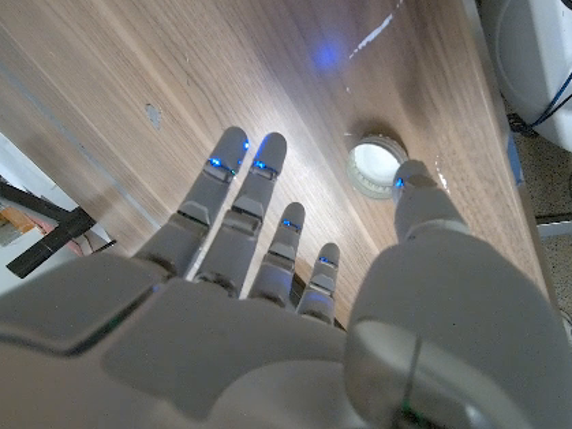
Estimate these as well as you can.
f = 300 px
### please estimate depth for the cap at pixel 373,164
Its depth is about 0.180 metres.

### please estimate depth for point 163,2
Its depth is about 0.212 metres.

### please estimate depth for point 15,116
Its depth is about 0.514 metres.

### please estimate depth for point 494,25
Its depth is about 0.532 metres.

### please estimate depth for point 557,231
Its depth is about 0.947 metres.

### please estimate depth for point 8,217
Its depth is about 1.414 metres.

